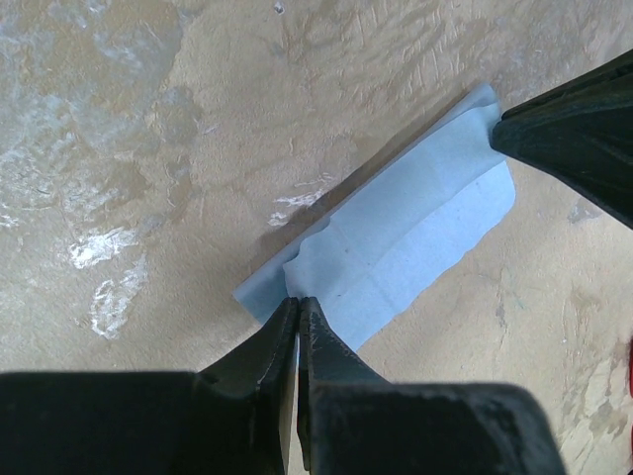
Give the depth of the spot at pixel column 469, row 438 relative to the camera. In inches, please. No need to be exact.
1 in

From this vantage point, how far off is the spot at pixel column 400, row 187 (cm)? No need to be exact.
16 cm

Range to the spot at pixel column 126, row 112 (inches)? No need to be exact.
5 in

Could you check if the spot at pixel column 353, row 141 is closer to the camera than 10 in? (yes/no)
Yes

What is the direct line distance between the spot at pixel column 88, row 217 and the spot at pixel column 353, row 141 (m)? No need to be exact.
0.10 m

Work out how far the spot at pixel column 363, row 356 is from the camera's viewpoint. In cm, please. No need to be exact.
18 cm

